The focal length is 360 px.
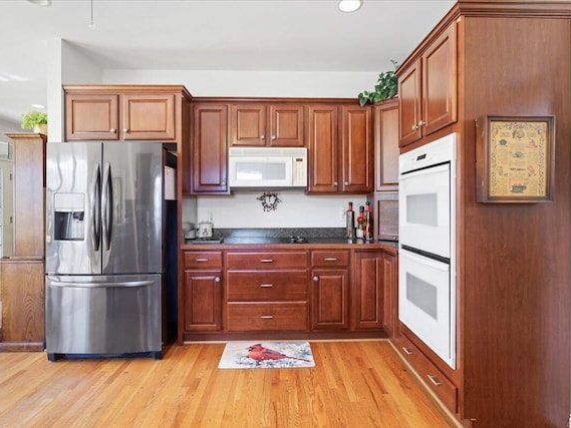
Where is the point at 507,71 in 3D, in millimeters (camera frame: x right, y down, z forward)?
(1101, -707, 1771)

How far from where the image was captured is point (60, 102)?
10.1ft

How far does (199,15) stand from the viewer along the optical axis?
2733mm

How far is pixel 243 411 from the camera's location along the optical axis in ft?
7.05

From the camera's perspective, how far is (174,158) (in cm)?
332

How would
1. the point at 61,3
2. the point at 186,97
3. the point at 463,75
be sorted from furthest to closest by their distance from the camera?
the point at 186,97, the point at 61,3, the point at 463,75

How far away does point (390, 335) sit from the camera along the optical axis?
3012 millimetres

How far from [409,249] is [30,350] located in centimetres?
318

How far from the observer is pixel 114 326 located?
2836 millimetres

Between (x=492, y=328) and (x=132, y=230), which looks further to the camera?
(x=132, y=230)

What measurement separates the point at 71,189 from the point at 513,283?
3057 millimetres

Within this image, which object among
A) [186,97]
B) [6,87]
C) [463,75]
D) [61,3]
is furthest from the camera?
[6,87]

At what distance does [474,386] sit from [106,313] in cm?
258

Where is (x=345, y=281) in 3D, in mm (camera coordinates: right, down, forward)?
(538, 599, 3191)

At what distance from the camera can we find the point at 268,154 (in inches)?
134

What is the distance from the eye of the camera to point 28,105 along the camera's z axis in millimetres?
5110

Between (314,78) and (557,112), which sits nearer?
(557,112)

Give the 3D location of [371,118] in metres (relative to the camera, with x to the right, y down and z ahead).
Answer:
(0.84, -0.93, 3.48)

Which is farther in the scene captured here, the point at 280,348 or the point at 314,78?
the point at 314,78

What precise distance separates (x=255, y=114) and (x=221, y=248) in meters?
1.32

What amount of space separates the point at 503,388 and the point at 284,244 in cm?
189

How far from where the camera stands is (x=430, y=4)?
2.60m

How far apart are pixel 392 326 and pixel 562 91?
1.99 metres
